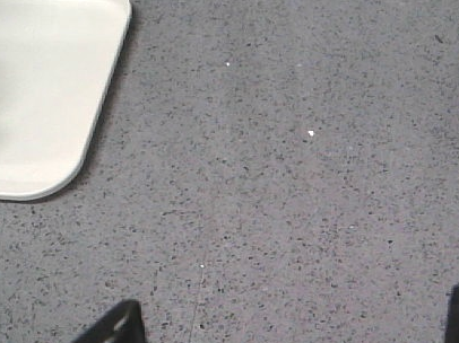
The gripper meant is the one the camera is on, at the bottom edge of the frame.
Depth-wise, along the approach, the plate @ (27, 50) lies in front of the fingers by 368mm.
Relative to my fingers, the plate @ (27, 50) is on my left.
